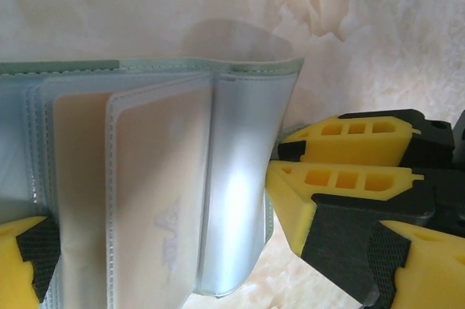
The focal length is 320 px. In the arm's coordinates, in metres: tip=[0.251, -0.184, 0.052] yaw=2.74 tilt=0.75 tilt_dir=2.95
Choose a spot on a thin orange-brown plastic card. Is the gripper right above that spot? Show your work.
Thin orange-brown plastic card: at (157, 196)
Spot straight below the gripper: (158, 194)
Gap right in the picture ≈ -0.001 m
Gap up in the picture ≈ 0.000 m
Picture right, in the arm's axes = (cos(yaw), sin(yaw)) = (cos(2.74), sin(2.74)) = (-0.920, 0.391)
Picture up, in the arm's axes = (-sin(yaw), cos(yaw)) = (-0.391, -0.920)
Move = gap right × picture right + gap up × picture up = -0.001 × (-0.920, 0.391) + 0.000 × (-0.391, -0.920) = (0.001, 0.000) m
Target = tip + move = (0.251, -0.184) + (0.001, 0.000) = (0.252, -0.184) m
Length of the move = √(0.001² + 0.000²) = 0.001 m
Lined up (within 0.02 m)? 0.001 < 0.02, so yes
